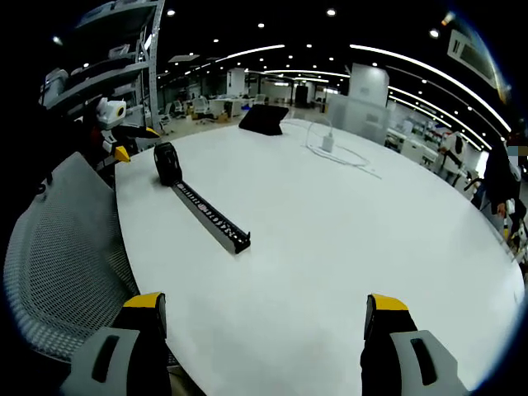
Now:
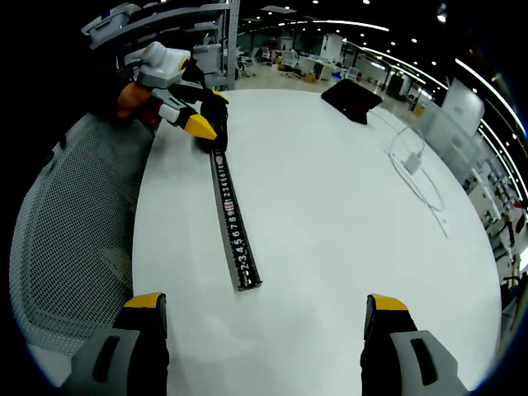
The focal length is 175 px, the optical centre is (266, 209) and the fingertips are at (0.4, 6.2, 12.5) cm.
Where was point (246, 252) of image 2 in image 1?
[228, 225]
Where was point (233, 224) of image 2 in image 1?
[211, 215]
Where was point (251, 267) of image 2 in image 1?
[237, 232]
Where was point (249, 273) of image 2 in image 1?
[238, 236]
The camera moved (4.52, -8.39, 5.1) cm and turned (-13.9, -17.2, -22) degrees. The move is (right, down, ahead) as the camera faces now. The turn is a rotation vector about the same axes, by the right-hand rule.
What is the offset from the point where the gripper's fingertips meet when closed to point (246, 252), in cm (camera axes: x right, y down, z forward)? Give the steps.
Same point in image 1: (228, 225)
Lens distortion: small
Corrected for the turn = (228, 225) rotated by (13.9, 17.2, 22) degrees = (285, 178)
Parallax in y = 178 - 252 = -74 px
Pixels from centre = 178 - 209 = -31 px
Depth = (focal length * move down - pixels from centre * move ahead) / parallax = (175 * (-8.39) - (-31) * 5.1) / (-74) = (-1468.25 - (-158.1)) / (-74) = -1310.15 / (-74) = 17.7 cm
Right of the camera = (x - centre x) * depth / focal length = (246 - 266) * 17.7 / 175 = -2.0 cm
Down from the camera = (y - centre y) * depth / focal length = (252 - 209) * 17.7 / 175 = 4.3 cm
From the fingertips = (right, down, depth) - fingertips = (-2.0, 4.3, 17.7) - (0.4, 6.2, 12.5) = (-2.4, -1.9, 5.2) cm
Between the fingers? no
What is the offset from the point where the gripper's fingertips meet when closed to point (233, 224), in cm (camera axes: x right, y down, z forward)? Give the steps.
Same point in image 1: (211, 215)
Lens distortion: small
Corrected for the turn = (211, 215) rotated by (13.9, 17.2, 22) degrees = (273, 162)
Parallax in y = 162 - 224 = -62 px
Pixels from centre = 162 - 209 = -47 px
Depth = (focal length * move down - pixels from centre * move ahead) / parallax = (175 * (-8.39) - (-47) * 5.1) / (-62) = (-1468.25 - (-239.7)) / (-62) = -1228.55 / (-62) = 19.8 cm
Right of the camera = (x - centre x) * depth / focal length = (233 - 266) * 19.8 / 175 = -3.7 cm
Down from the camera = (y - centre y) * depth / focal length = (224 - 209) * 19.8 / 175 = 1.7 cm
From the fingertips = (right, down, depth) - fingertips = (-3.7, 1.7, 19.8) - (0.4, 6.2, 12.5) = (-4.1, -4.5, 7.3) cm
Between the fingers? no
